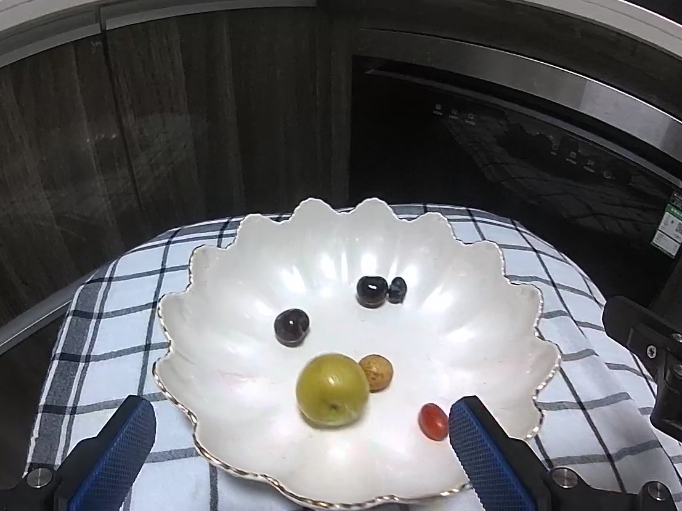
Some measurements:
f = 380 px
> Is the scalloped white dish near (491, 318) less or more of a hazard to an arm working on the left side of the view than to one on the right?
Less.
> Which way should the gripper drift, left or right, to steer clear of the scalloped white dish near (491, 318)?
Left.
